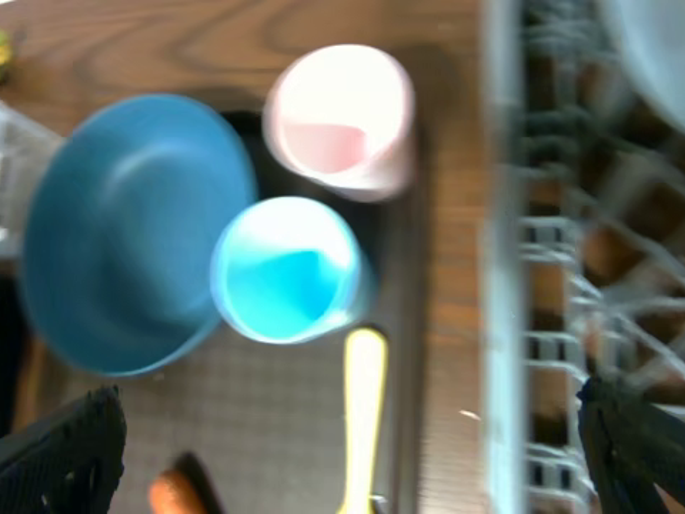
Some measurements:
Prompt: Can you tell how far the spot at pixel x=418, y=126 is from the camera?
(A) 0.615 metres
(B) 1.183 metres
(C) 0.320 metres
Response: (C) 0.320 metres

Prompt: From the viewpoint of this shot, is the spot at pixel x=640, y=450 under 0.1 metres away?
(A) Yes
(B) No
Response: (A) Yes

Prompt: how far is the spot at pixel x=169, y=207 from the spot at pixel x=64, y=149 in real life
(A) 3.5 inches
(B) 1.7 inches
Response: (A) 3.5 inches

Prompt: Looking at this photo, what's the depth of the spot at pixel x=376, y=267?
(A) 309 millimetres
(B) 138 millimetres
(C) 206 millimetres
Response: (A) 309 millimetres

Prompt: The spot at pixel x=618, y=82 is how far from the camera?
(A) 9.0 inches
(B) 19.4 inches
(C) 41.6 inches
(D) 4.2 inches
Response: (A) 9.0 inches

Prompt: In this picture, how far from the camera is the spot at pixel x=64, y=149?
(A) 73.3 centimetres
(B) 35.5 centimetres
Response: (B) 35.5 centimetres

